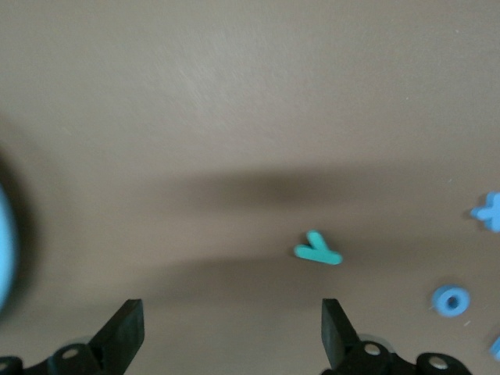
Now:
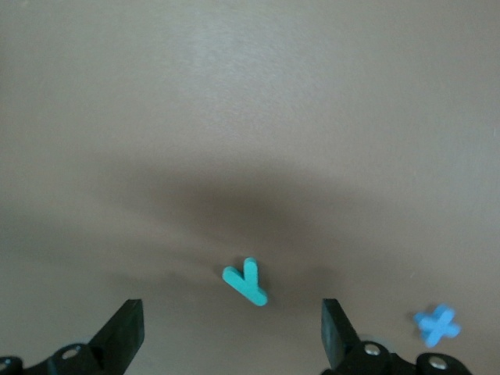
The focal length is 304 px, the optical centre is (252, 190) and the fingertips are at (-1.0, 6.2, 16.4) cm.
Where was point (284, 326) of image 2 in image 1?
[366, 272]
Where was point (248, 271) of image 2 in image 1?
[315, 241]
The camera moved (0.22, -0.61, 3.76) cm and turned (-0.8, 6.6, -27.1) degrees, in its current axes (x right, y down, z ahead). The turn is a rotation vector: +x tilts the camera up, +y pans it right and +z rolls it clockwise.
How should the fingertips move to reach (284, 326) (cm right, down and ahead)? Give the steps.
Same point in image 1: (366, 272)
Lens distortion: small
Without the rotation = (366, 272) rotated by (0.8, -6.6, 27.1) degrees = (282, 299)
Shift in y = 299 − 326 = -27 px
Pixels from centre = 299 − 190 = 109 px
Depth = (focal length × move down − pixels from centre × move ahead) / shift = (304 × (-0.61) − 109 × 3.76) / (-27) = (-185.44 − 409.84) / (-27) = -595.28 / (-27) = 22.0 cm
Right of the camera = (x − centre x) × depth / focal length = (284 − 252) × 22.0 / 304 = 2.3 cm
Down from the camera = (y − centre y) × depth / focal length = (326 − 190) × 22.0 / 304 = 9.8 cm
From the fingertips = (right, down, depth) − fingertips = (2.3, 9.8, 22.0) − (-1.0, 6.2, 16.4) = (3.3, 3.6, 5.6) cm
Between the fingers? no
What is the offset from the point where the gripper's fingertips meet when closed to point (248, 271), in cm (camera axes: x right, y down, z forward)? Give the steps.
Same point in image 1: (315, 241)
Lens distortion: small
Without the rotation = (315, 241) rotated by (0.8, -6.6, 27.1) degrees = (252, 251)
Shift in y = 251 − 271 = -20 px
Pixels from centre = 251 − 190 = 61 px
Depth = (focal length × move down − pixels from centre × move ahead) / shift = (304 × (-0.61) − 61 × 3.76) / (-20) = (-185.44 − 229.36) / (-20) = -414.8 / (-20) = 20.7 cm
Right of the camera = (x − centre x) × depth / focal length = (248 − 252) × 20.7 / 304 = -0.3 cm
Down from the camera = (y − centre y) × depth / focal length = (271 − 190) × 20.7 / 304 = 5.5 cm
From the fingertips = (right, down, depth) − fingertips = (-0.3, 5.5, 20.7) − (-1.0, 6.2, 16.4) = (0.7, -0.7, 4.3) cm
Between the fingers? no
